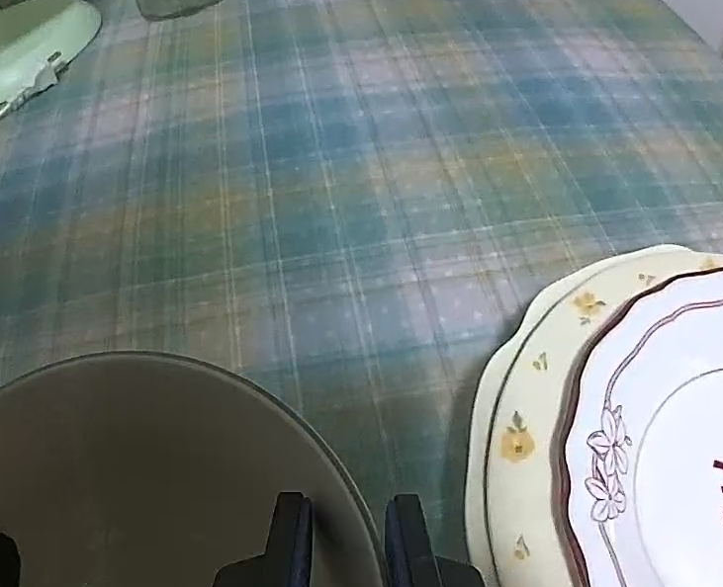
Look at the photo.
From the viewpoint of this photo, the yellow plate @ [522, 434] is seven inches away.
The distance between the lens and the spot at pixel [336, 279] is eleven inches.
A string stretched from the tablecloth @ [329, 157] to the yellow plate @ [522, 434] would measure eight inches.
